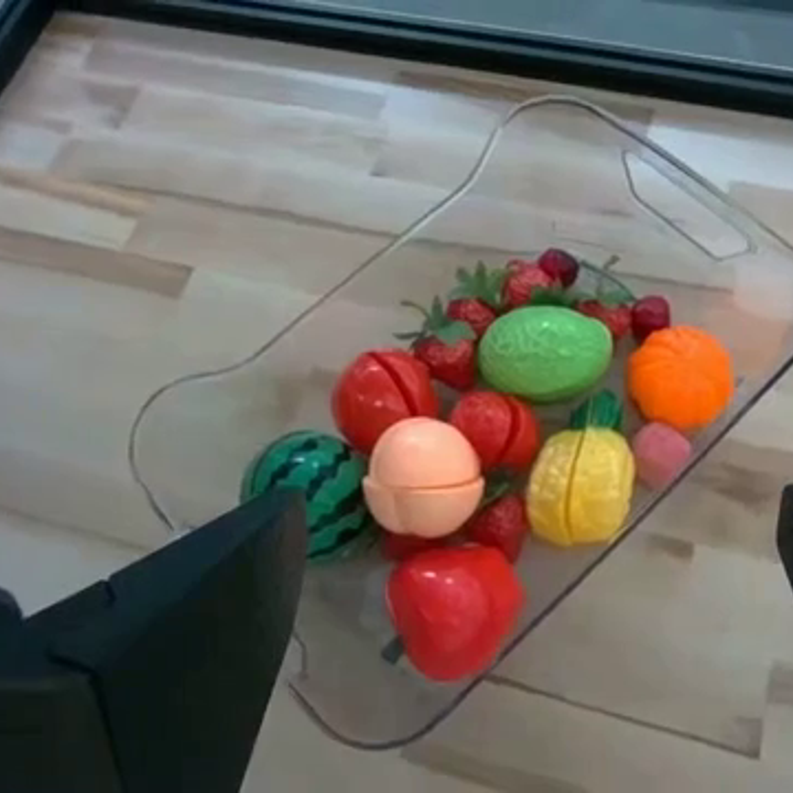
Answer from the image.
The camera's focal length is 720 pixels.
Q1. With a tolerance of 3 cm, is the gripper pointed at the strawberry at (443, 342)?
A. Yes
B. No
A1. B

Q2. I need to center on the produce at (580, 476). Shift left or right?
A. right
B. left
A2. A

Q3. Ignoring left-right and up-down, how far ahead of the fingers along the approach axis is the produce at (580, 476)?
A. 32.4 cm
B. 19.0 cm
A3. B

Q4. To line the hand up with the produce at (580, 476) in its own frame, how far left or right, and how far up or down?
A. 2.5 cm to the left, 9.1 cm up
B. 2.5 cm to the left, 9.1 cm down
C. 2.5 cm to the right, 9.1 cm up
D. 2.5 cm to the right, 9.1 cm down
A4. D

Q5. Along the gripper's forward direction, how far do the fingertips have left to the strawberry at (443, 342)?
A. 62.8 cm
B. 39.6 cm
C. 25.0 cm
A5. C

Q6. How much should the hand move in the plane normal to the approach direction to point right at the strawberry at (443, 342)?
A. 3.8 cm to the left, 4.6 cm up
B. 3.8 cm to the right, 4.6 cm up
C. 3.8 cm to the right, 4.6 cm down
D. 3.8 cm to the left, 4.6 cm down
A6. D

